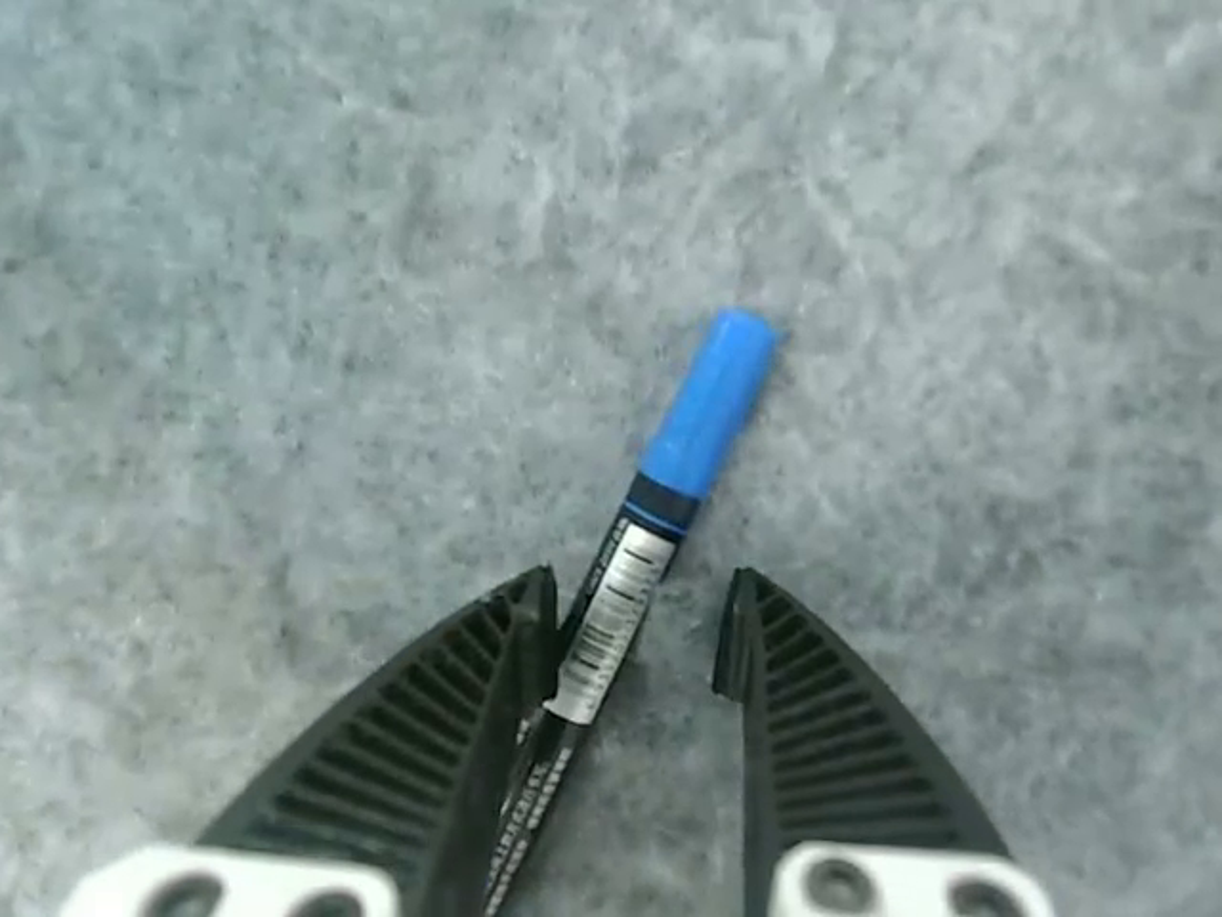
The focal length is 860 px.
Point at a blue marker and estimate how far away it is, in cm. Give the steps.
Pixel: (705, 407)
Edges: (579, 595), (641, 626)
Size in pixels = √((641 - 579)² + (626 - 595)²) = 69 px
True size ≈ 1.0 cm
Distance from the camera = focal length × true size / size in pixels = 860 × 1.0 / 69 = 12.5 cm
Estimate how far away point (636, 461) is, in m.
0.12
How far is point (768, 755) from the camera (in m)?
0.09
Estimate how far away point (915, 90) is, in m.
0.12
